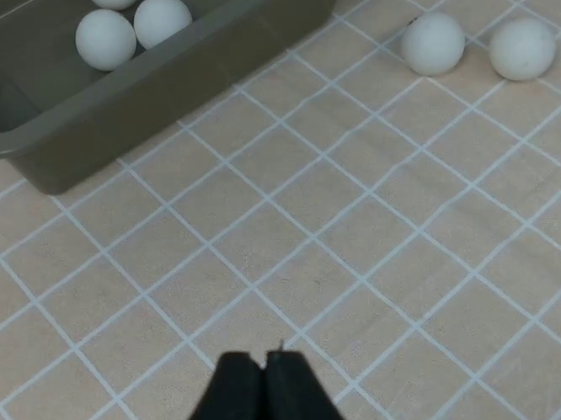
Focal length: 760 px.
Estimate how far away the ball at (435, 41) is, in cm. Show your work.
Physical size ~ 3.9 cm
Edge pixels: (406, 63), (458, 25)
Size in the image = sqrt((458 - 406)**2 + (63 - 25)**2) = 64 px
Distance = focal length * physical size / size in the image = 760 * 3.9 / 64 = 46.3 cm
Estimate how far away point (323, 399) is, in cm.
9.8
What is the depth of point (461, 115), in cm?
48.8
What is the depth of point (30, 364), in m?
0.409
